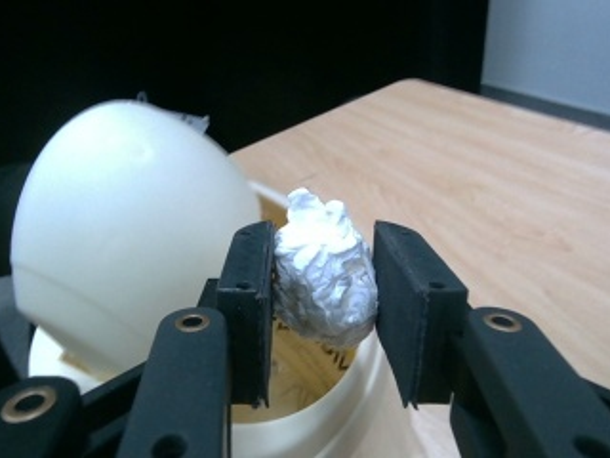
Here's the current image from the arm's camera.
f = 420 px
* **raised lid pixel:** x=128, y=229
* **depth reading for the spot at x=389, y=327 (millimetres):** 89
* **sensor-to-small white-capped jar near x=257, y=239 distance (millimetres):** can't see any small white-capped jar
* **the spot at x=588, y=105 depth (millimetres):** 1401
